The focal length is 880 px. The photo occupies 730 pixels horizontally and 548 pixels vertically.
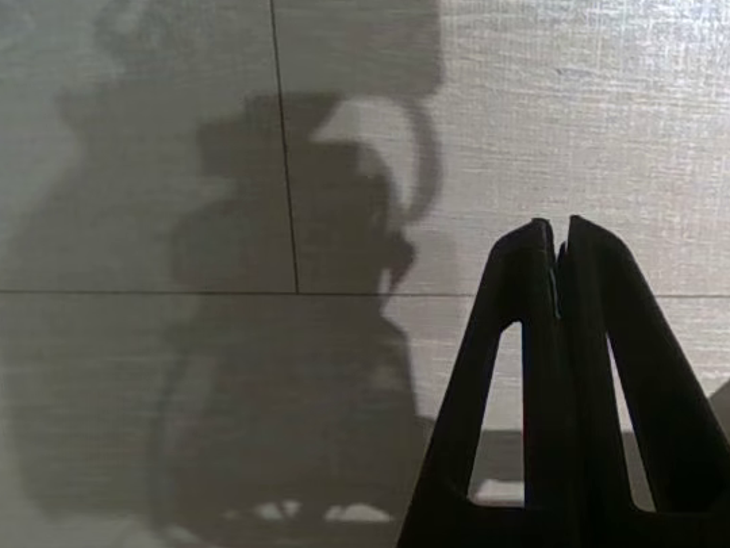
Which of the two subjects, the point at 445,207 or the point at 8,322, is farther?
the point at 8,322

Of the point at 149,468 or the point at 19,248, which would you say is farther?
the point at 149,468

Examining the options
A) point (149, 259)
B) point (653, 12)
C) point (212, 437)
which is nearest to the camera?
point (653, 12)

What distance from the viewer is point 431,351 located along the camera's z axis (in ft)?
1.546

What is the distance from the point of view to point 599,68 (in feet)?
1.316

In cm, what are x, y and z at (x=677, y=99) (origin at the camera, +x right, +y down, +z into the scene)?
(14.8, -8.3, 40.1)

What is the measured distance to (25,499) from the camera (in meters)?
0.555

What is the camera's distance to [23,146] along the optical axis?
1.510ft

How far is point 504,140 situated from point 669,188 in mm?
85

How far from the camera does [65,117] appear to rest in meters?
0.450

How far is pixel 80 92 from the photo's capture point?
1.458ft

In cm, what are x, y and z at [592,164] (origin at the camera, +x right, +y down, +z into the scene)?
(11.2, -5.4, 42.0)

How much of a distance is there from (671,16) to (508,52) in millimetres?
75

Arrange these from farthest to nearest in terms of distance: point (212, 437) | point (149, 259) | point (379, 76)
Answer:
point (212, 437)
point (149, 259)
point (379, 76)

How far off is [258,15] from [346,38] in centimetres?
4.1

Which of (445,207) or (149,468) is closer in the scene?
(445,207)

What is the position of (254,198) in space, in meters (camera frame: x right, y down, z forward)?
(-0.053, -0.038, 0.452)

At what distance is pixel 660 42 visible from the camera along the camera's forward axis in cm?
39.2

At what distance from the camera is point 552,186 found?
427 mm

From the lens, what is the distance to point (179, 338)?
49.1cm

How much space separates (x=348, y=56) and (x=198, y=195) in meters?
0.105

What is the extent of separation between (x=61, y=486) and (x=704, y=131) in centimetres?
41.6

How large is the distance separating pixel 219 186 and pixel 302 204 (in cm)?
4.2
